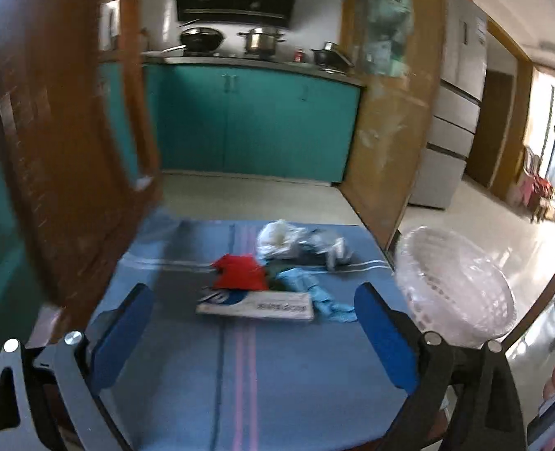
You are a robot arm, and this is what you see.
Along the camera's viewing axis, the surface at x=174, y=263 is 348mm out.
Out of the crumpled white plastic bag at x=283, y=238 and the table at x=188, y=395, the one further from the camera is the crumpled white plastic bag.
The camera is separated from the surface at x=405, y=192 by 1064mm.
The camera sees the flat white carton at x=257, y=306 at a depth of 282mm.
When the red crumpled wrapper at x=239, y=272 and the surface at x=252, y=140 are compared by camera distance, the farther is the surface at x=252, y=140.
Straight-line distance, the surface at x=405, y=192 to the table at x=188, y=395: 1147mm.
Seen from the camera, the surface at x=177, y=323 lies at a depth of 264mm.
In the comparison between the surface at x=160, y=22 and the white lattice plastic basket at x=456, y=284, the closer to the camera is the white lattice plastic basket at x=456, y=284.
